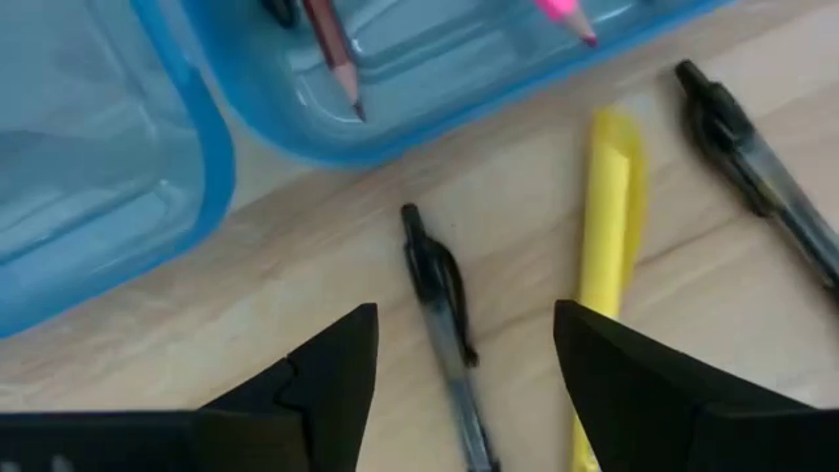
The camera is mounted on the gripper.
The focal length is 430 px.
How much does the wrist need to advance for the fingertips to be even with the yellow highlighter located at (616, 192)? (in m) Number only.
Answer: 0.020
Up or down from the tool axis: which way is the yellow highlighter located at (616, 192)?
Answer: up
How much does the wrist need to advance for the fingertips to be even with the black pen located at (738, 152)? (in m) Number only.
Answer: 0.027
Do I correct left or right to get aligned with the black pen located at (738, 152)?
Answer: right
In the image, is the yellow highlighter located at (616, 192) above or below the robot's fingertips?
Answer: above
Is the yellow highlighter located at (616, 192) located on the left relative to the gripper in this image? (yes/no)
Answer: no
